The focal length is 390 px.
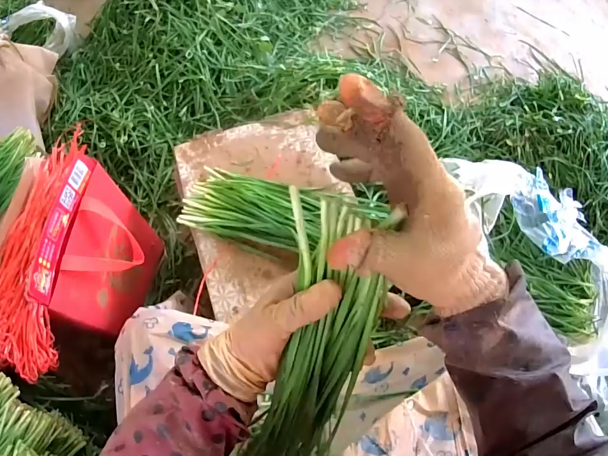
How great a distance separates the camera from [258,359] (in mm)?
289

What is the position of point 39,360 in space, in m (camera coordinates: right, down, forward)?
(-0.417, 0.198, 0.488)

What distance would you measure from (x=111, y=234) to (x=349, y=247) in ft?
2.148

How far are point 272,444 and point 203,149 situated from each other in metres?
0.638

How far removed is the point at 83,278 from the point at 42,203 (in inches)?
6.37

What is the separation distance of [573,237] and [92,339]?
1.284 metres

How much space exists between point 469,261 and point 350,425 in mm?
392

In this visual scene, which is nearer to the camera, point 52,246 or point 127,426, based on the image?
point 127,426

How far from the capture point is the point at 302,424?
31.3 centimetres

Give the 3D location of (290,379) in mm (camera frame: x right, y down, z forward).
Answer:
(-10, 121, 297)

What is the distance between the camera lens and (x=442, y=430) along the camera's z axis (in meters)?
0.428

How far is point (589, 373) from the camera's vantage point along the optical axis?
0.762 metres

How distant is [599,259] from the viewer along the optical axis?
0.723 metres

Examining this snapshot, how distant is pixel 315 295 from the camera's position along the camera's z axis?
0.263 m

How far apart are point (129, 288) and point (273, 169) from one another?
41.6 cm

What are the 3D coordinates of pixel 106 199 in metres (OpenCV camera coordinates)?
(-0.370, -0.062, 0.674)

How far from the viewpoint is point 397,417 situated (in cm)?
42.8

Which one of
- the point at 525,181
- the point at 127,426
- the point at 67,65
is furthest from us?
the point at 67,65

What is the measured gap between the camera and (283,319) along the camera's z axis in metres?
0.272

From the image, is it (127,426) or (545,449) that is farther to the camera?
(127,426)

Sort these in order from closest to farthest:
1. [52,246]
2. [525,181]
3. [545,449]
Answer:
[545,449]
[52,246]
[525,181]

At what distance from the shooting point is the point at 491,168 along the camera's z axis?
92.0cm

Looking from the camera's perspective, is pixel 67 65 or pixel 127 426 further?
pixel 67 65
